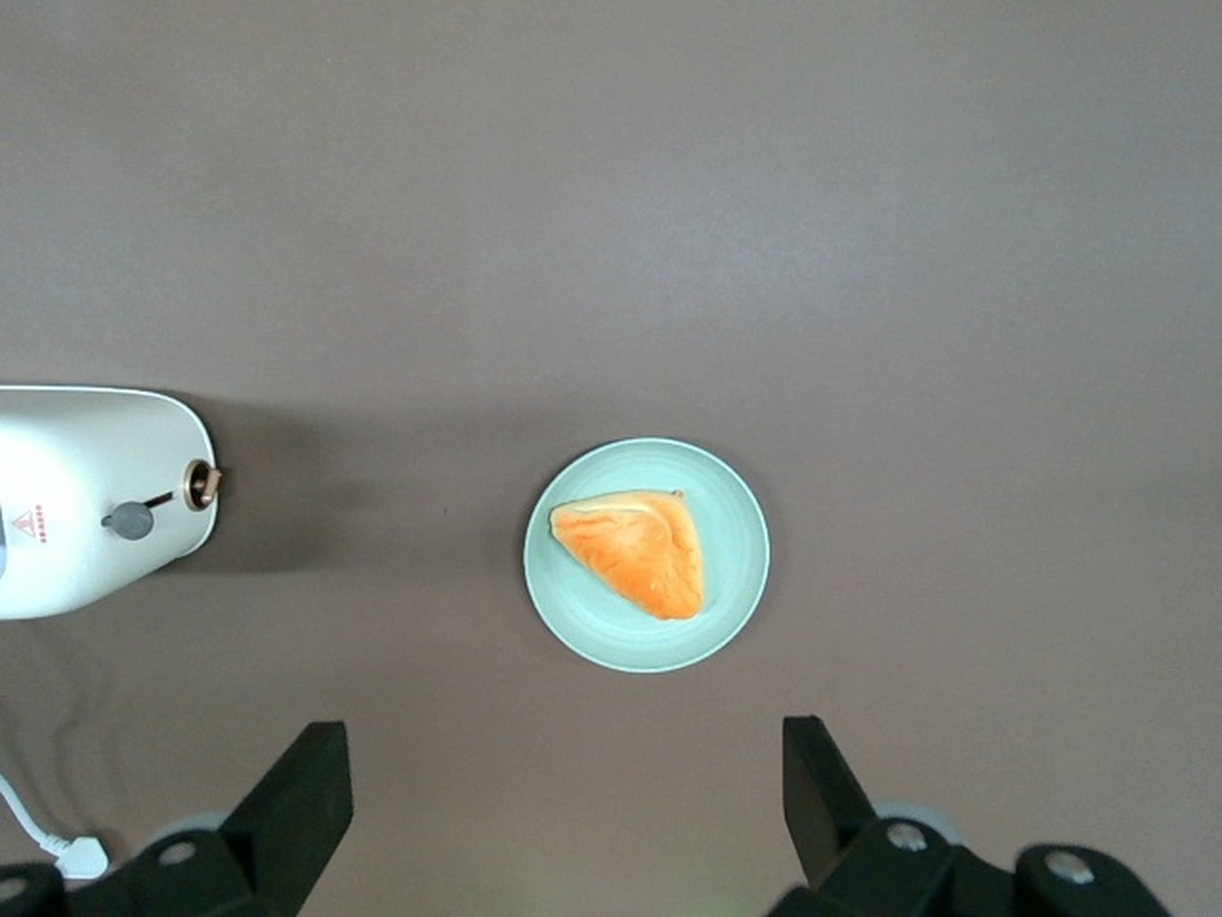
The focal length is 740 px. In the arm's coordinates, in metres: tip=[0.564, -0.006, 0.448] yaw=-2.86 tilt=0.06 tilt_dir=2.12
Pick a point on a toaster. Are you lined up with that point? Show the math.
Toaster: pixel (77, 501)
Spot straight below the gripper: (600, 422)
Offset right in the image ≈ -0.315 m
Offset up in the image ≈ -0.017 m
Image right, in the arm's axes = (cos(yaw), sin(yaw)) = (cos(-2.86), sin(-2.86)) = (-0.961, -0.278)
Image up, in the arm's axes = (-sin(yaw), cos(yaw)) = (0.278, -0.961)
Move = offset right × image right + offset up × image up = -0.315 × (-0.961, -0.278) + (-0.017) × (0.278, -0.961) = (0.298, 0.104) m
Goal = tip + move = (0.564, -0.006) + (0.298, 0.104) = (0.862, 0.098) m
Length of the move = √(0.298² + 0.104²) = 0.316 m
Lined up (within 0.02 m)? 0.316 ≥ 0.02, so no
